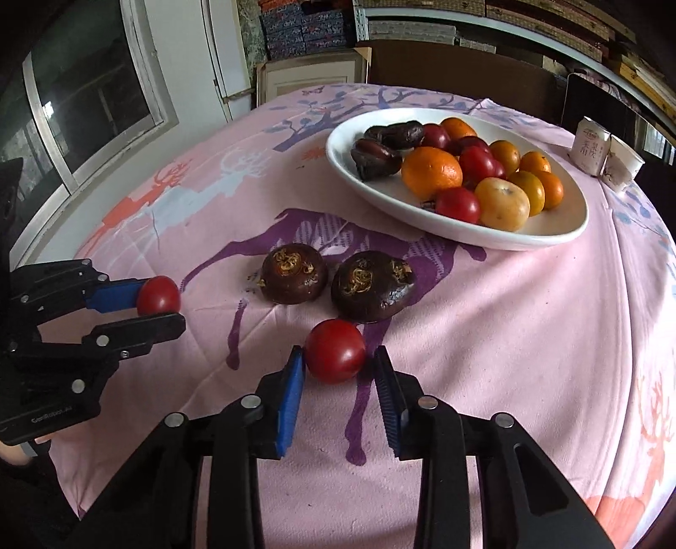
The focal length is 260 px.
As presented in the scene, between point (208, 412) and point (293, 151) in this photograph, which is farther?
point (293, 151)

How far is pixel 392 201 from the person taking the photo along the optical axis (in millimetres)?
145

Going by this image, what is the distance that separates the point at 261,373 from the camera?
13.3 cm

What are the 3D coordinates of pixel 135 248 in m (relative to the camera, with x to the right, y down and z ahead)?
(-0.218, -0.042, 0.211)

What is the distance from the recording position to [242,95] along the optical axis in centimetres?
111.1

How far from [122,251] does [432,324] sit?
1.006ft

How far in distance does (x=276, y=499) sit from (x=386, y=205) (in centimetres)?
17.6

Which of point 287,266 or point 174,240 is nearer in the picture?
point 287,266

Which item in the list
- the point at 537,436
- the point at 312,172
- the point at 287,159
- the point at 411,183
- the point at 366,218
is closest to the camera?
the point at 537,436

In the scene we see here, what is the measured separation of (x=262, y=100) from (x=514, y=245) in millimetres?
1530

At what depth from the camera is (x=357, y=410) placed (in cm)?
11.7

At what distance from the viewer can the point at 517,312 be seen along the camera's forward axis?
135mm

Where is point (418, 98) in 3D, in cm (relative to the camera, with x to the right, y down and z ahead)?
(15.9, -38.2, 40.5)

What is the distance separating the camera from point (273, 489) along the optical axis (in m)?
0.094

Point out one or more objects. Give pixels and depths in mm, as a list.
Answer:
- white bowl (545, 238): 119 mm

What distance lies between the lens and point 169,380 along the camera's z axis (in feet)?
0.429

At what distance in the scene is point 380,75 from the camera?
88.6 centimetres

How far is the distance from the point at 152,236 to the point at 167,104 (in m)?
1.202
